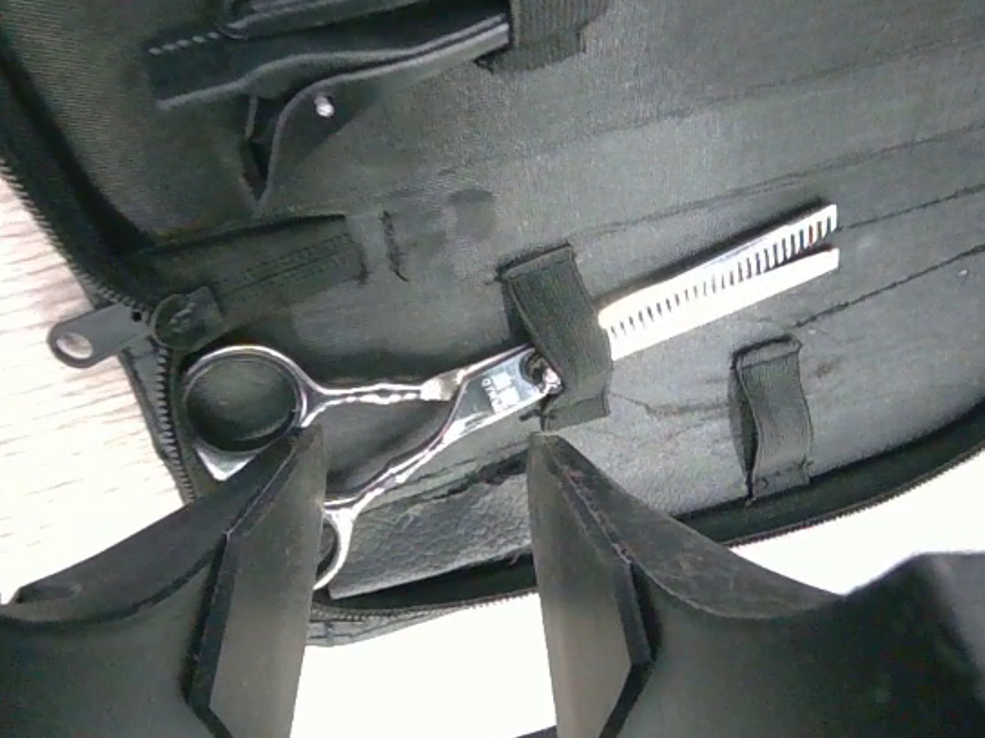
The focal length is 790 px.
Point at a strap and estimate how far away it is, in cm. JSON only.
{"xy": [546, 292], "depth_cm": 15.9}
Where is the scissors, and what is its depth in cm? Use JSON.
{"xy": [497, 387], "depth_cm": 16.3}
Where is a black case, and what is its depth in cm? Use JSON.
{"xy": [835, 60], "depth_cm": 15.0}
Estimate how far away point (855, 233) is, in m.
0.172
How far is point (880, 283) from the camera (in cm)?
18.0
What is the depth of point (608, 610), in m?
0.079
